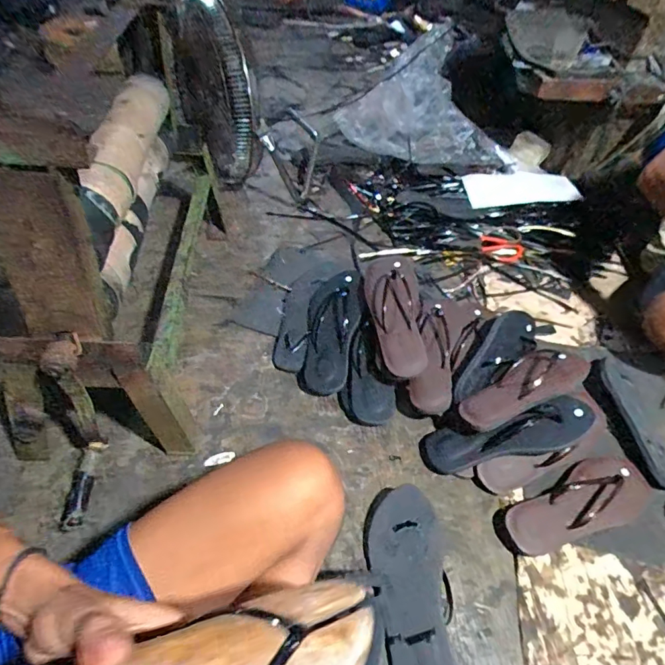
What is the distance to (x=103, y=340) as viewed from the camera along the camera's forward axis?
56.7 cm

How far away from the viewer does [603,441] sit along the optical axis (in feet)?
2.51

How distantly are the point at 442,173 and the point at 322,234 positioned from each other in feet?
1.30

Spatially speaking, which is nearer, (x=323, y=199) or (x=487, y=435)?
(x=487, y=435)

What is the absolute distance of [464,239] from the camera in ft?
3.80

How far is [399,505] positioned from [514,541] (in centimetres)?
17.5

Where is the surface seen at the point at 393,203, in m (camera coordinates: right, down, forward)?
(0.162, -0.342, 1.232)

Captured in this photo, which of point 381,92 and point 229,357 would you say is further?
point 381,92

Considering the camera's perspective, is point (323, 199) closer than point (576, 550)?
No

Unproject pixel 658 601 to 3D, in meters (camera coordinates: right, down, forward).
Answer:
(0.439, 0.361, 0.628)

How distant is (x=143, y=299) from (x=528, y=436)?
784 mm

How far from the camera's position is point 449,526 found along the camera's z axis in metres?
0.69

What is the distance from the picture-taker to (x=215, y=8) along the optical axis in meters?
1.07

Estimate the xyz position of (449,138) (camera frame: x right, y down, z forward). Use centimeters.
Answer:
(33.5, -55.8, 134.0)

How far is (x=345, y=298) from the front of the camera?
2.880 feet

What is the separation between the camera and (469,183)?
1266mm

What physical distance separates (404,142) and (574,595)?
1238mm

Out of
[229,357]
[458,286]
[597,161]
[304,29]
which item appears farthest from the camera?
[304,29]

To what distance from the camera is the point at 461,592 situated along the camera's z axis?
62.3 cm

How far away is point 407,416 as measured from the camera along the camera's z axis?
2.598ft

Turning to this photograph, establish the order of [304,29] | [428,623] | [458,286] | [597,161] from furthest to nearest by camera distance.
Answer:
[304,29]
[597,161]
[458,286]
[428,623]

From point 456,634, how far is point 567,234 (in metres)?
0.97

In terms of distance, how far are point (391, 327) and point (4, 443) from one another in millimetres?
643
